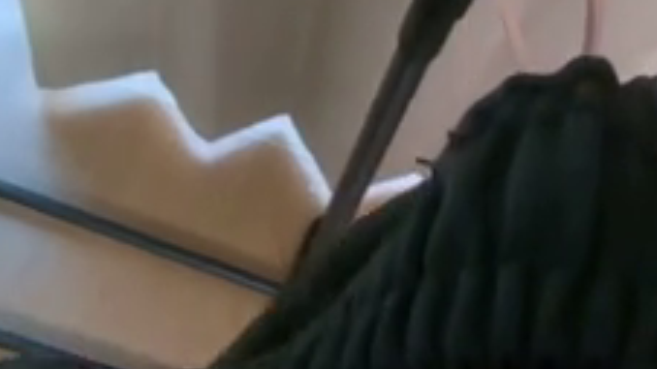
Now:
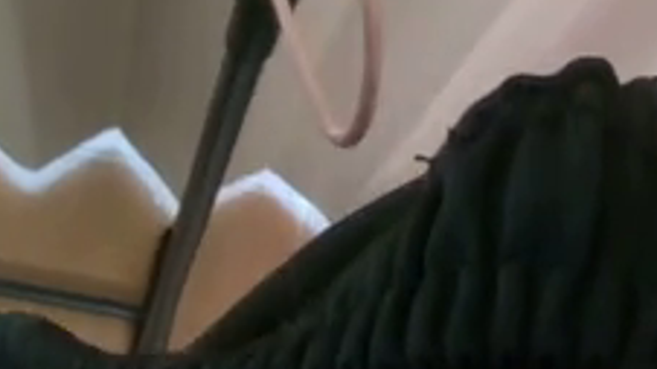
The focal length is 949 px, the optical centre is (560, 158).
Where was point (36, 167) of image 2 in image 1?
[212, 139]
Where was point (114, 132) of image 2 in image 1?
[284, 118]
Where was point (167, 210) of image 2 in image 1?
[320, 198]
